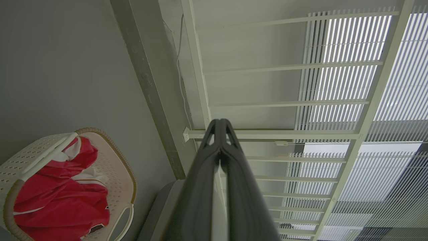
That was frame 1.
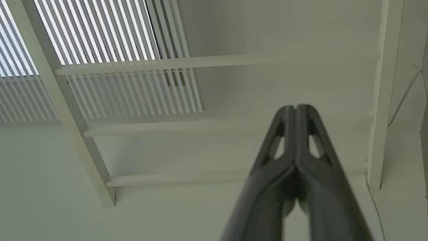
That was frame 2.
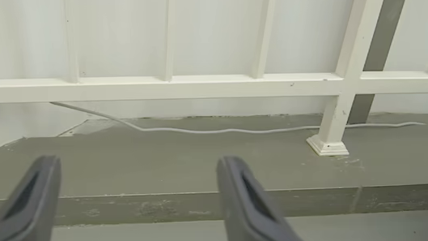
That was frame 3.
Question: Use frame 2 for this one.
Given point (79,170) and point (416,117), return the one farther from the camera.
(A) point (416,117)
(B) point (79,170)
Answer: (B) point (79,170)

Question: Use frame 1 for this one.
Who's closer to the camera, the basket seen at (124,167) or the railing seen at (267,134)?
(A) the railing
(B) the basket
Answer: (B) the basket

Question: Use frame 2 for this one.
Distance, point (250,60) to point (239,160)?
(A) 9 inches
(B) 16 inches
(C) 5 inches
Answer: (B) 16 inches

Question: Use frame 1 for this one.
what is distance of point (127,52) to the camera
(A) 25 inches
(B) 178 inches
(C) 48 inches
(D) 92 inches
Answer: (A) 25 inches

